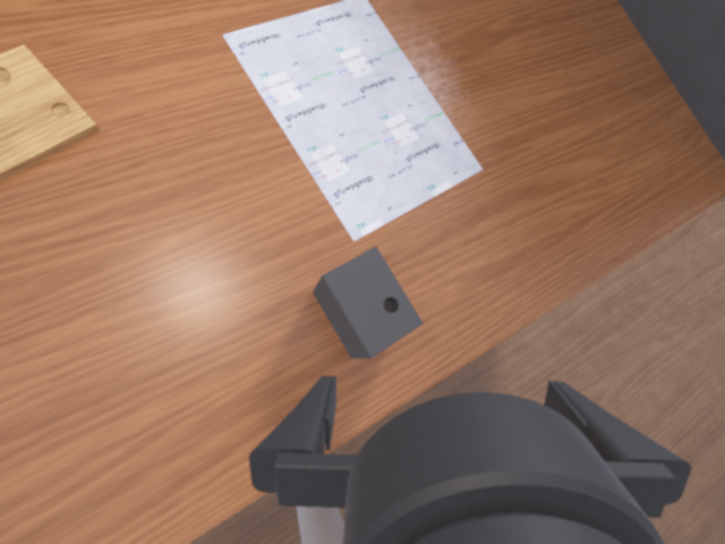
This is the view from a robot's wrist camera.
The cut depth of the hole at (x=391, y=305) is 1.7cm.
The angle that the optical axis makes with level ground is 70 degrees.
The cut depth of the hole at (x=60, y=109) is 0.4cm.
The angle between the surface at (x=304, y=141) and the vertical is 90 degrees.
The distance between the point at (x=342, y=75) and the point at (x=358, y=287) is 30.3cm.
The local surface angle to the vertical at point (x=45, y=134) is 90 degrees.
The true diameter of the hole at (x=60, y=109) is 1.6cm.
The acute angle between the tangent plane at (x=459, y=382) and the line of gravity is 90 degrees.
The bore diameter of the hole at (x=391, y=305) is 1.4cm.
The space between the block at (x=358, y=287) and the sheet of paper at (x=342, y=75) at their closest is 3.1cm.
